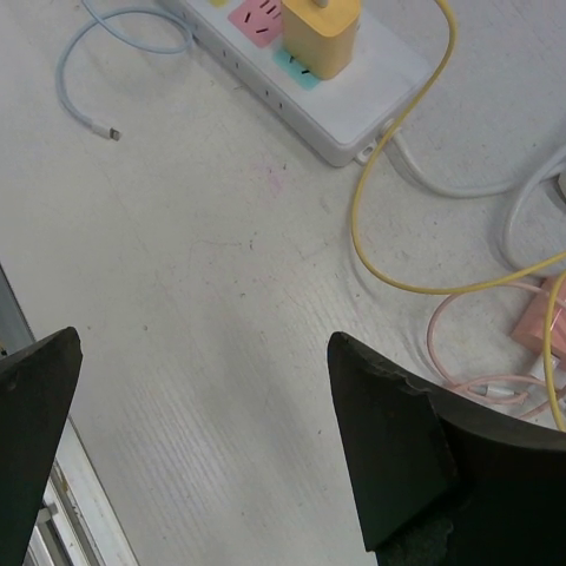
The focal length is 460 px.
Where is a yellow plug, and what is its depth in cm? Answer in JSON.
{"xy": [320, 26], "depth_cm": 24.3}
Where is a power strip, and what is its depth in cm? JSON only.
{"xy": [341, 112], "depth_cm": 27.7}
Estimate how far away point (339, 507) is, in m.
0.27
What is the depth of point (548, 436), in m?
0.07
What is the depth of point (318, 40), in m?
0.25
